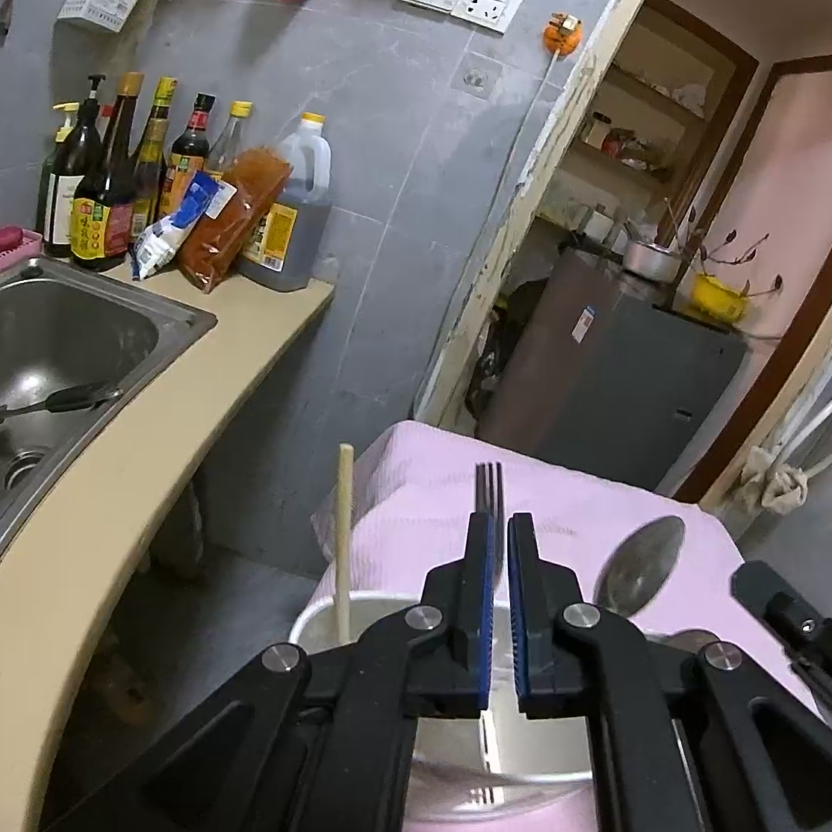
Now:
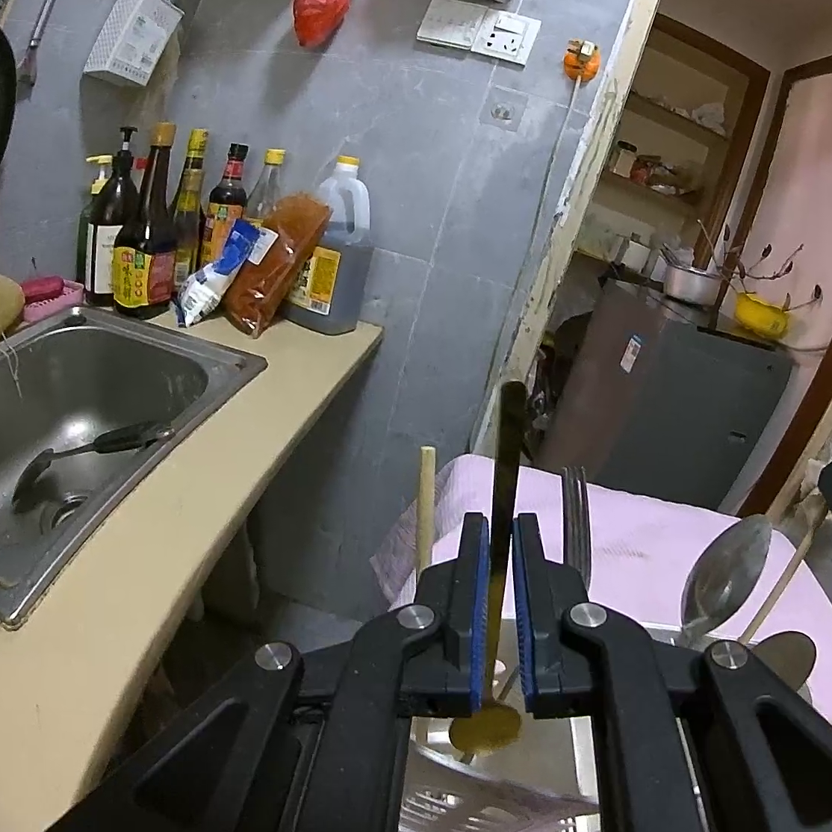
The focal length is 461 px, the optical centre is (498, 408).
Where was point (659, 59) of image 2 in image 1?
[646, 35]
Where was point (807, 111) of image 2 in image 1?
[790, 106]
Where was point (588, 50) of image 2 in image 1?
[571, 24]
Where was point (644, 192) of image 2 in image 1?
[614, 164]
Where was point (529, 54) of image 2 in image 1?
[510, 23]
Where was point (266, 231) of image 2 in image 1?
[225, 185]
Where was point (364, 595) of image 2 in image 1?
[303, 551]
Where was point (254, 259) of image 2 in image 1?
[211, 213]
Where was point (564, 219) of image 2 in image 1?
[525, 189]
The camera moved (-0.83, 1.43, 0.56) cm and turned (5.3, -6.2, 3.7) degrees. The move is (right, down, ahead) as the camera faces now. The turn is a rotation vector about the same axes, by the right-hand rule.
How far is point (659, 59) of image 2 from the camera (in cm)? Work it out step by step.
Same point in image 1: (646, 35)
Lens distortion: too large to triangulate
Depth ≈ 153.9 cm
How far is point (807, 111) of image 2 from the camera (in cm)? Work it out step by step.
Same point in image 1: (790, 106)
Lens distortion: too large to triangulate
Depth ≈ 119.3 cm
